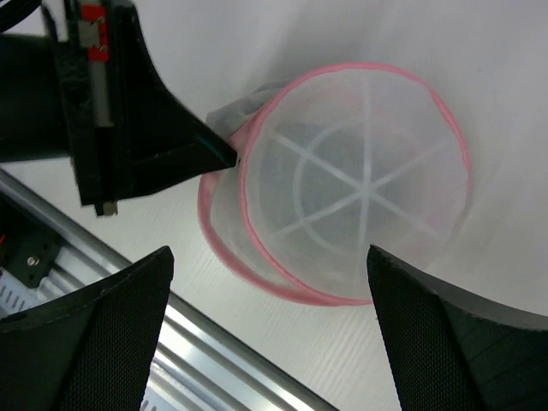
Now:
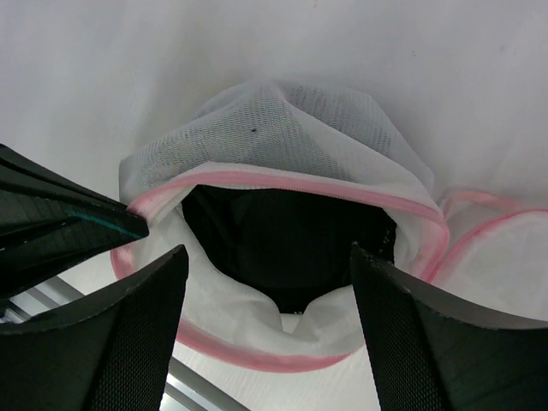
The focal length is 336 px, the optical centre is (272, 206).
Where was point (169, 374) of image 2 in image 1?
[197, 328]
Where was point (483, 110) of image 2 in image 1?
[463, 113]
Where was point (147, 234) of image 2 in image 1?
moved
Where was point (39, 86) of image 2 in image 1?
hidden
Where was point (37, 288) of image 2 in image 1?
[81, 252]
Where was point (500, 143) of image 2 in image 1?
[475, 138]
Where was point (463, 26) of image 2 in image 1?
[449, 52]
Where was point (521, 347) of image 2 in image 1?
on the gripper
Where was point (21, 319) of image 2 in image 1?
[64, 280]
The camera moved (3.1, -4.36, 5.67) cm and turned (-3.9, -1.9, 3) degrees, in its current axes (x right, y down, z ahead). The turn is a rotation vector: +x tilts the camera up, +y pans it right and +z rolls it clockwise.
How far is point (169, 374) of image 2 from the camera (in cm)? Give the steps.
Match in image 1: (197, 328)
Lens distortion: small
Corrected for the turn = (197, 328) rotated by (3.9, 1.9, -3) degrees = (216, 305)
Parallax in y = 305 - 374 = -69 px
Pixels from centre = 305 - 206 = 99 px
Depth = (focal length × move down - pixels from centre × move ahead) / parallax = (336 × (-4.36) - 99 × 5.67) / (-69) = (-1464.96 - 561.33) / (-69) = -2026.29 / (-69) = 29.4 cm
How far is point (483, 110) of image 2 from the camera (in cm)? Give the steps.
Match in image 1: (463, 113)
Lens distortion: small
Corrected for the turn = (463, 113) rotated by (3.9, 1.9, -3) degrees = (477, 75)
Parallax in y = 75 - 110 = -35 px
Pixels from centre = 75 - 206 = -131 px
Depth = (focal length × move down - pixels from centre × move ahead) / parallax = (336 × (-4.36) - (-131) × 5.67) / (-35) = (-1464.96 - (-742.77)) / (-35) = -722.19 / (-35) = 20.6 cm
